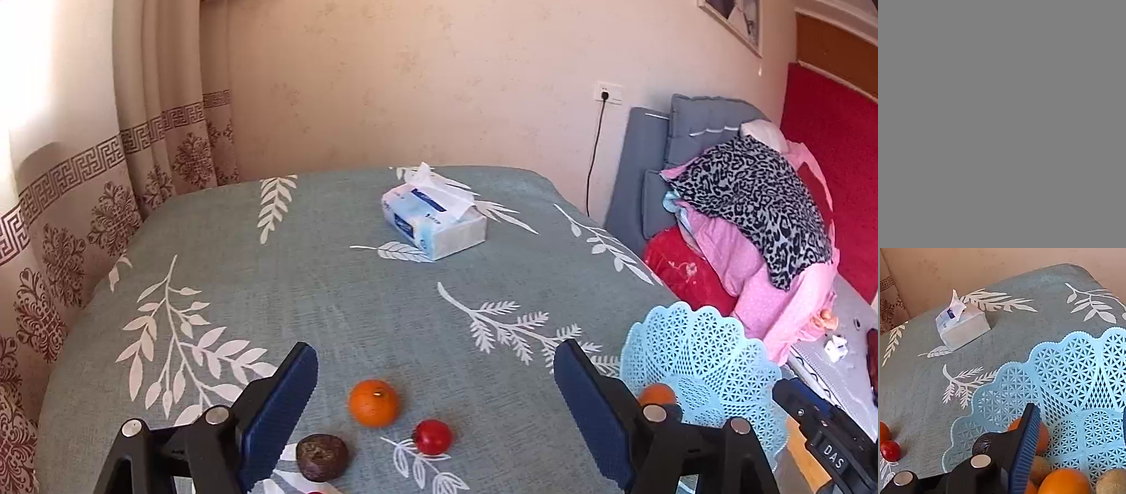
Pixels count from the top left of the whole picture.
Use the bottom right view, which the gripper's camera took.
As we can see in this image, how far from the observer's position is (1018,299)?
589mm

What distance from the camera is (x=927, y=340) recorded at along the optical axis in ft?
2.019

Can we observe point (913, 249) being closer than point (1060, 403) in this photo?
No

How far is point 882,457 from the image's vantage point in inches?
13.68

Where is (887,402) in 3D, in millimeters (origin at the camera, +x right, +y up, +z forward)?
(-219, -61, 466)

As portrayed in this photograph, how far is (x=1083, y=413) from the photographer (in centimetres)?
25.1

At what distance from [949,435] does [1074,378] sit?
0.170m

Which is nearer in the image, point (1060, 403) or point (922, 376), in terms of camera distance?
point (1060, 403)

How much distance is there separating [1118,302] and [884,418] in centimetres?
44.2

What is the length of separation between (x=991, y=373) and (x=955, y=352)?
0.131 metres

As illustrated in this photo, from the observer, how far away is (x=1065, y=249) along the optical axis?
1.167m

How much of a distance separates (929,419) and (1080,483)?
10.01 inches

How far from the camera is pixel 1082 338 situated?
0.260 metres

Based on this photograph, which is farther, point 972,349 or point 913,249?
point 913,249

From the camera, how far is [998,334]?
476 mm

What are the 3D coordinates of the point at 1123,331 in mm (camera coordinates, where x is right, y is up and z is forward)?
(111, 36, 228)

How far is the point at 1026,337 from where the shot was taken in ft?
1.415
